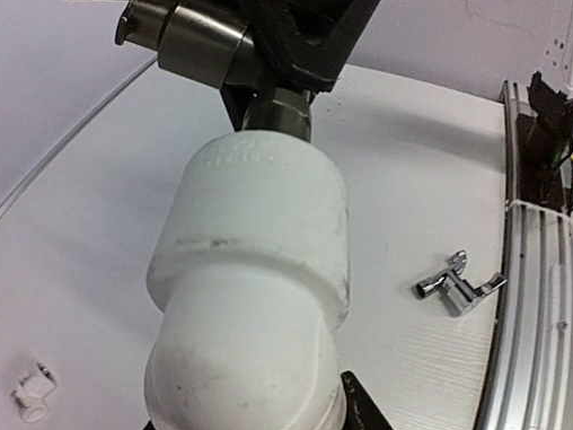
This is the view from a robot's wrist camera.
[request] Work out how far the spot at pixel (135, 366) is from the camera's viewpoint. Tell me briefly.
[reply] 0.369 m, roughly.
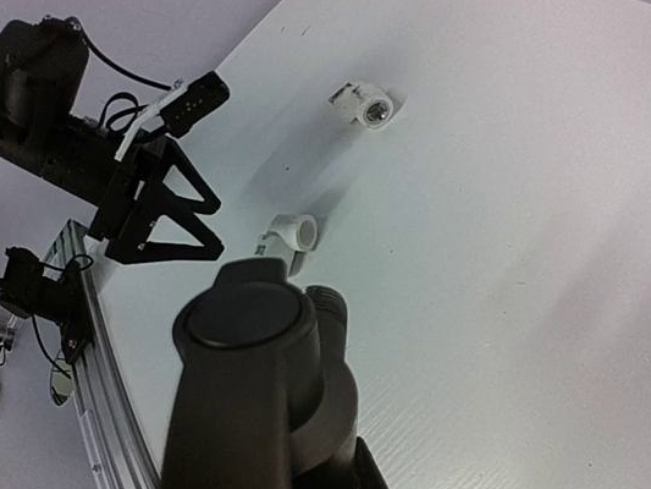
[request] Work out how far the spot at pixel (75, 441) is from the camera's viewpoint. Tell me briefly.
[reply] 0.459 m, roughly.
